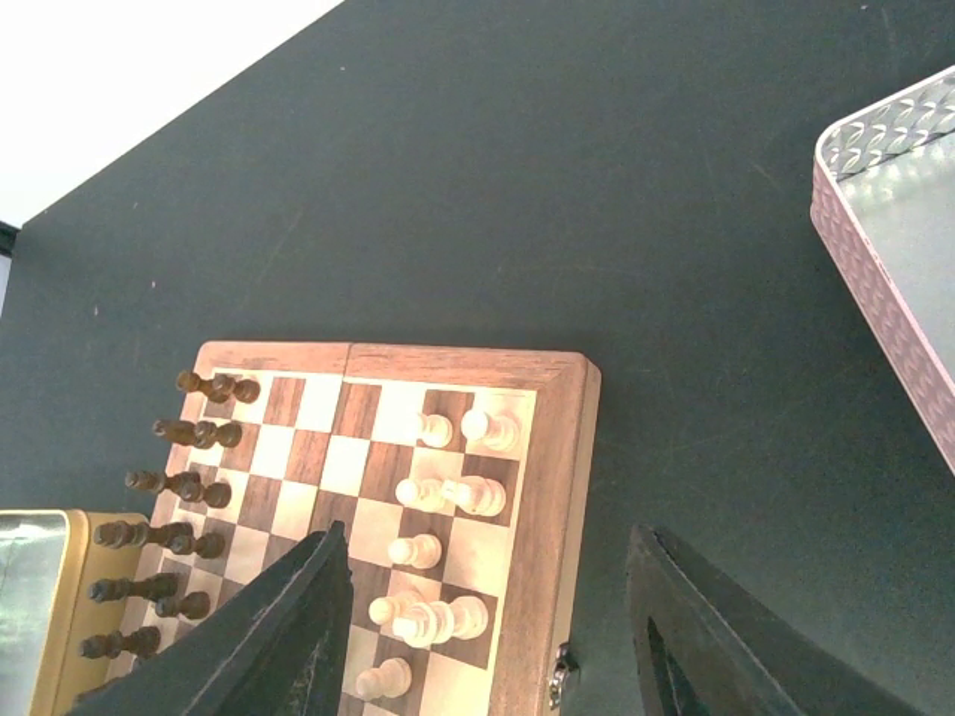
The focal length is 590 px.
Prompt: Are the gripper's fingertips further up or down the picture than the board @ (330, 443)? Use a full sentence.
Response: The gripper's fingertips are further down in the picture.

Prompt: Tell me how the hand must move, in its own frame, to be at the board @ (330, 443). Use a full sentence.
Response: Go 8.6 cm to the left, 11.4 cm down and 20.2 cm forward.

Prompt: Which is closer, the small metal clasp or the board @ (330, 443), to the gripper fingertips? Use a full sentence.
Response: The hand is nearer to either the small metal clasp or the board, and that one is the small metal clasp.

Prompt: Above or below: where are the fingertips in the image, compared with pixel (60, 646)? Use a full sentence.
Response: In the image, the fingertips are above pixel (60, 646).

